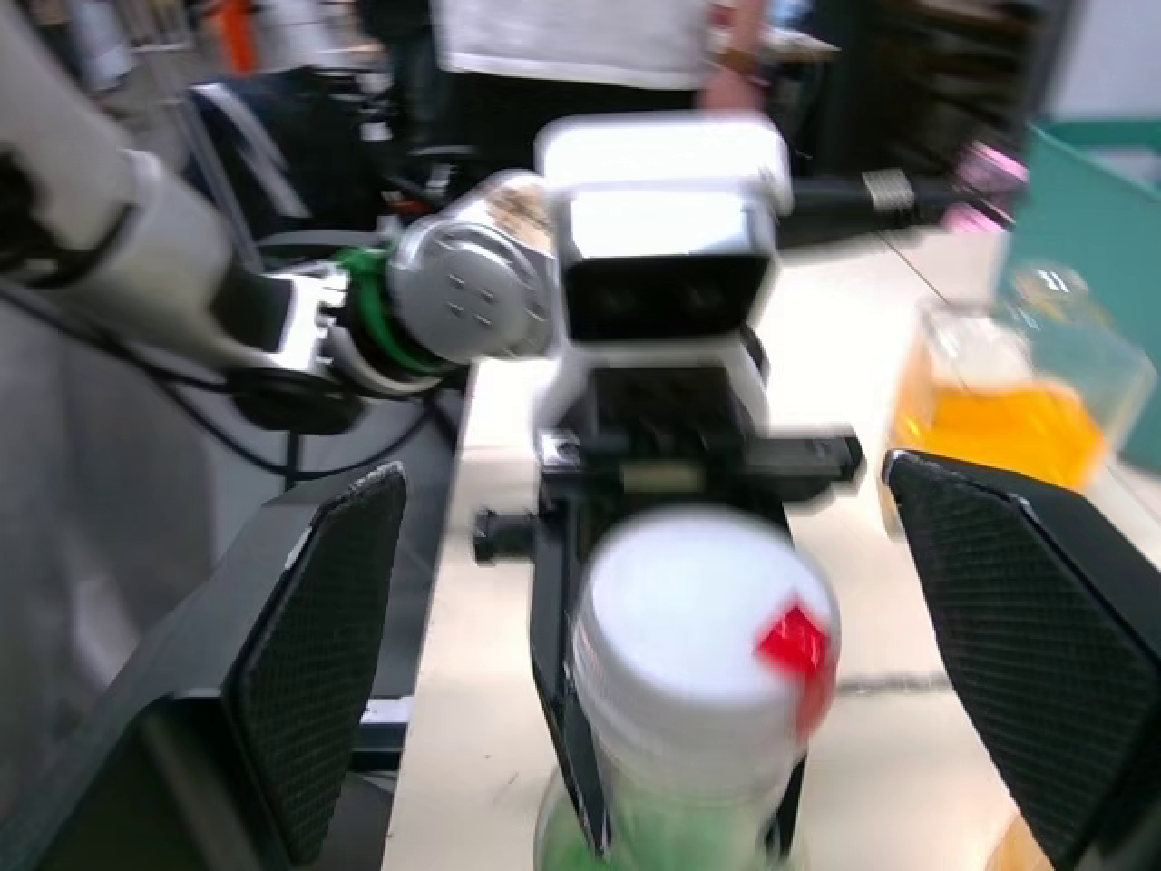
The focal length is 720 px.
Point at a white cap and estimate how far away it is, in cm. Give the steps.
Position in the image: (692, 581)
Opposite edges: (577, 617), (794, 670)
Size in the image = √((794 - 577)² + (670 - 617)²) = 223 px
True size ≈ 3.0 cm
Distance from the camera = focal length × true size / size in the image = 720 × 3.0 / 223 = 9.7 cm
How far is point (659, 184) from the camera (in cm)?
13.6
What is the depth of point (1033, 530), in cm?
7.2
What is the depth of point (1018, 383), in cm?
32.4
